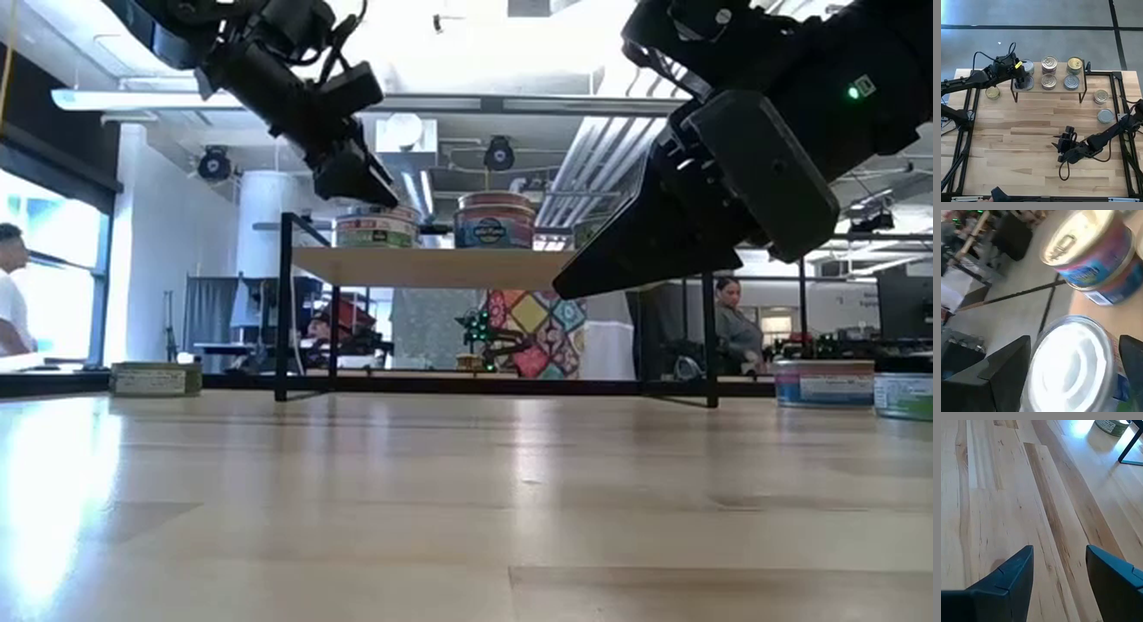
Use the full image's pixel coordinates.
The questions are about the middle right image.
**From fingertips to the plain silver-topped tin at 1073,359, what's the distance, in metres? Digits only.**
0.022

